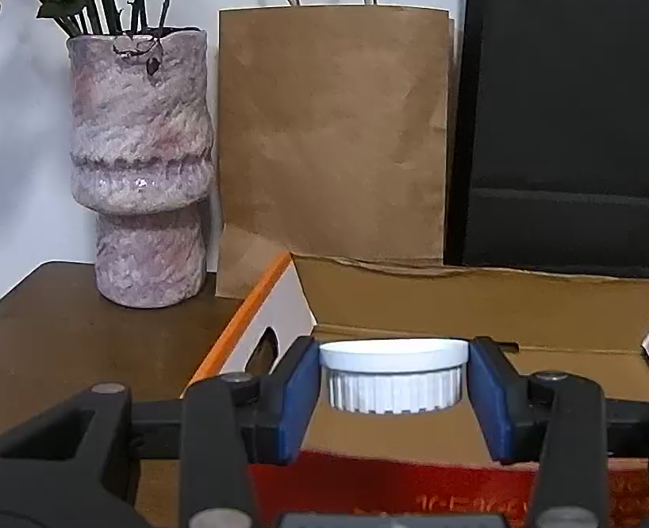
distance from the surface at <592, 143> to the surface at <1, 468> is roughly 18 inches
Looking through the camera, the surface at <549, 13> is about 16 inches away.
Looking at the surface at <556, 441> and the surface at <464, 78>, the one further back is the surface at <464, 78>.
